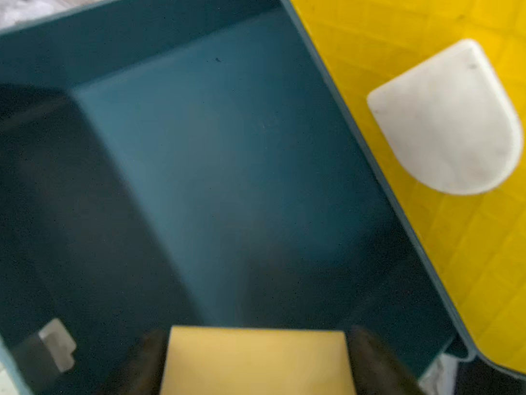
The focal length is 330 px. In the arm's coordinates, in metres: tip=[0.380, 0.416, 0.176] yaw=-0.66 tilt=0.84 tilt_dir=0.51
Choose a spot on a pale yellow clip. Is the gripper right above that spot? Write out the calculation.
Pale yellow clip: pixel (257, 375)
Going straight down, the gripper lands at: (261, 346)
Offset right in the image ≈ -0.008 m
Offset up in the image ≈ -0.003 m
Image right, in the arm's axes = (cos(yaw), sin(yaw)) = (cos(-0.66), sin(-0.66)) = (0.790, -0.613)
Image up, in the arm's axes = (-sin(yaw), cos(yaw)) = (0.613, 0.790)
Move = offset right * image right + offset up * image up = -0.008 * (0.790, -0.613) + (-0.003) * (0.613, 0.790) = (-0.008, 0.003) m
Goal = tip + move = (0.380, 0.416) + (-0.008, 0.003) = (0.372, 0.419) m
Length of the move = sqrt((-0.008)^2 + 0.003^2) = 0.009 m
Lined up (within 0.02 m)? 0.009 < 0.02, so yes
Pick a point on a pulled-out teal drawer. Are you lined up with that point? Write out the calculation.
Pulled-out teal drawer: pixel (184, 153)
Going straight down, the gripper lands at: (261, 346)
Offset right in the image ≈ -0.015 m
Offset up in the image ≈ 0.073 m
Image right, in the arm's axes = (cos(yaw), sin(yaw)) = (cos(-0.66), sin(-0.66)) = (0.790, -0.613)
Image up, in the arm's axes = (-sin(yaw), cos(yaw)) = (0.613, 0.790)
Move = offset right * image right + offset up * image up = -0.015 * (0.790, -0.613) + 0.073 * (0.613, 0.790) = (0.033, 0.067) m
Goal = tip + move = (0.380, 0.416) + (0.033, 0.067) = (0.413, 0.483) m
Length of the move = sqrt(0.033^2 + 0.067^2) = 0.075 m
Lined up (within 0.02 m)? 0.075 >= 0.02, so no
